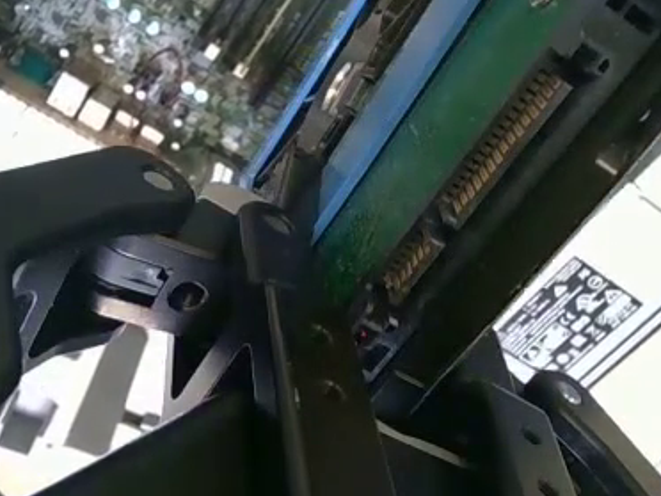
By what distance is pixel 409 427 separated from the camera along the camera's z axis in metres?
0.119

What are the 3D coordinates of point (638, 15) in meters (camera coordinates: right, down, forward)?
(0.041, -0.031, 0.093)

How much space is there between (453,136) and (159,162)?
0.160ft

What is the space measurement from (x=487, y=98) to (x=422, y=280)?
2.9 cm

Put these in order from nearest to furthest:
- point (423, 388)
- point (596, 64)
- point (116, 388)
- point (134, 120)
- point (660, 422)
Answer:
point (596, 64), point (423, 388), point (134, 120), point (116, 388), point (660, 422)

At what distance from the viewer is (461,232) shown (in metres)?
0.106

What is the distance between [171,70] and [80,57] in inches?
2.27

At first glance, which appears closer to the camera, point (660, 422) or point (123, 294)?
point (123, 294)

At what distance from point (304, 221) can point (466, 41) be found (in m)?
0.042

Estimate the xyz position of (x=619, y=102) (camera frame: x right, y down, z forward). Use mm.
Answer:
(39, -20, 95)

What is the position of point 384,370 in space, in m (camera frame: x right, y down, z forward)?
(0.009, 0.020, 0.116)

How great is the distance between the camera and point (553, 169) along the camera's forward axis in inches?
3.95

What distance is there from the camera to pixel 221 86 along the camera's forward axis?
449 mm

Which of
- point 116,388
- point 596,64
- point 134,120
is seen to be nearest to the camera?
point 596,64

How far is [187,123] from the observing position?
0.461 meters

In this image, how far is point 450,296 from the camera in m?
0.110

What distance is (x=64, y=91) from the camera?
1.389ft

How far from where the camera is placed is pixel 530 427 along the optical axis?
10.2 centimetres

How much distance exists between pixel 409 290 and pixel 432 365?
0.014 metres

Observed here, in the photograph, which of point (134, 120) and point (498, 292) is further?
point (134, 120)

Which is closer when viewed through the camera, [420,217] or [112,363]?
[420,217]

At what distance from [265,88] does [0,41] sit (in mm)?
168

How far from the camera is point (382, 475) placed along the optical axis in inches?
3.06
